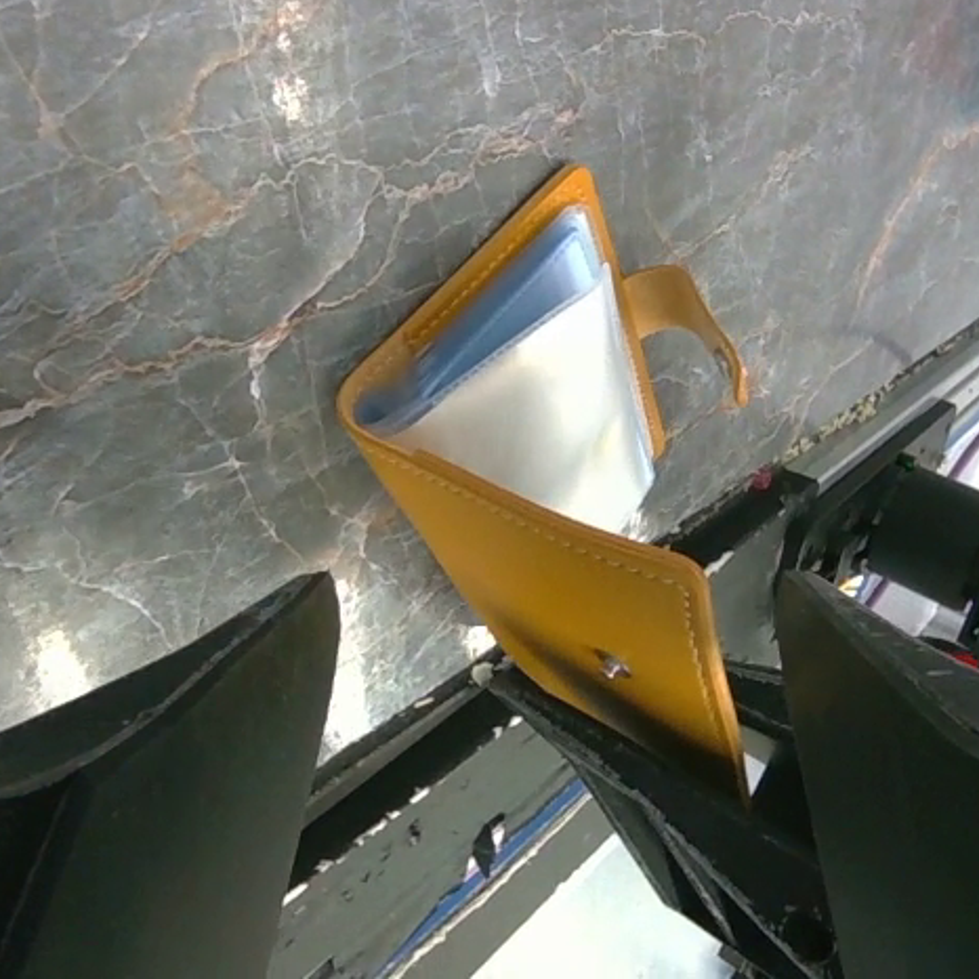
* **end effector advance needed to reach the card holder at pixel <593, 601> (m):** 0.008
